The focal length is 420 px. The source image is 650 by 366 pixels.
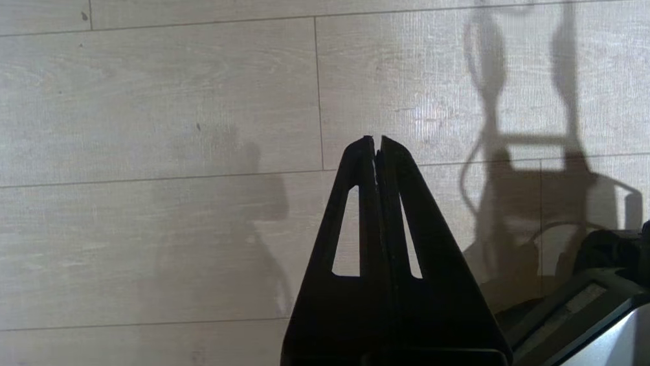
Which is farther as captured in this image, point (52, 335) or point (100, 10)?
point (52, 335)

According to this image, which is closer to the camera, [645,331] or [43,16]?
[645,331]

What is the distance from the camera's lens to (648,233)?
0.343 m

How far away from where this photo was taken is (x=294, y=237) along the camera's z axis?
1.853 ft

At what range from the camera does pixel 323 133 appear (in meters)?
0.546

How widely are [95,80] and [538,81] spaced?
0.572 meters

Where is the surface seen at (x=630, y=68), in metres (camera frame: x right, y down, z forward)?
(0.391, -0.146, 0.517)

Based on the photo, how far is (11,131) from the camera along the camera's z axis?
22.22 inches

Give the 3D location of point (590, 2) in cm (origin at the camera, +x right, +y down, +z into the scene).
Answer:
(33.5, -22.7, 50.8)

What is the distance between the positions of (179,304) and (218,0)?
0.405m

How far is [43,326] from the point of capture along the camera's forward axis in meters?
0.597

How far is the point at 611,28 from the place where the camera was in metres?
0.511

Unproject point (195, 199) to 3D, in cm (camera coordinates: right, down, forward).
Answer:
(-17.0, 2.1, 56.4)

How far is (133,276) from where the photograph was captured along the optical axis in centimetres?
58.2

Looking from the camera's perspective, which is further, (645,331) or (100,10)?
(100,10)

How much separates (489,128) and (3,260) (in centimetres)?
67.5

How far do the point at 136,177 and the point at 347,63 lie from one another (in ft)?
1.033

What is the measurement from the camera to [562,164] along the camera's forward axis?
21.18 inches

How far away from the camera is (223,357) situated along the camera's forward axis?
592 millimetres

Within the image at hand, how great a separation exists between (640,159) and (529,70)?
0.620 ft

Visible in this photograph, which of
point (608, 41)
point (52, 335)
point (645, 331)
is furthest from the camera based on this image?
point (52, 335)

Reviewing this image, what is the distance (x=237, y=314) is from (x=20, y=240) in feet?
1.022

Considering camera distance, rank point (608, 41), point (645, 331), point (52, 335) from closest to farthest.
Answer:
point (645, 331)
point (608, 41)
point (52, 335)
